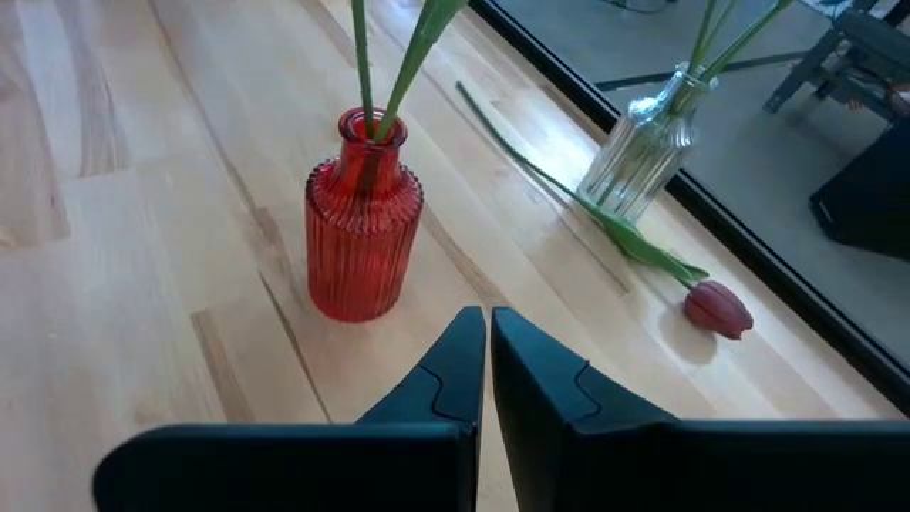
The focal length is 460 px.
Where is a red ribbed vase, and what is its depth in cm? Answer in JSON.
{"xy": [364, 192], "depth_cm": 21.5}
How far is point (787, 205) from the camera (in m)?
2.015
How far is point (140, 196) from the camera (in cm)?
30.2
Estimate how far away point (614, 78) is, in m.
2.354
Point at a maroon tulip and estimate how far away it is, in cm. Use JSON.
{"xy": [715, 310], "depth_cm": 32.1}
